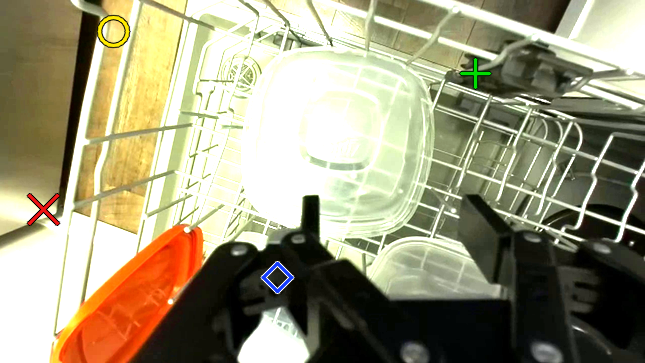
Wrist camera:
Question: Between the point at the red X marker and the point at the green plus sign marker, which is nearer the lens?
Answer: the point at the green plus sign marker

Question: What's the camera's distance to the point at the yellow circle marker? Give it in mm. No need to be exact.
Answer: 891 mm

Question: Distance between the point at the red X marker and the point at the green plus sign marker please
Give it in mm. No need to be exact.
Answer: 1035 mm

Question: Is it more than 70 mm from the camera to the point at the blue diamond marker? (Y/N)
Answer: Y

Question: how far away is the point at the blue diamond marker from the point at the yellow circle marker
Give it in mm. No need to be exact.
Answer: 1001 mm

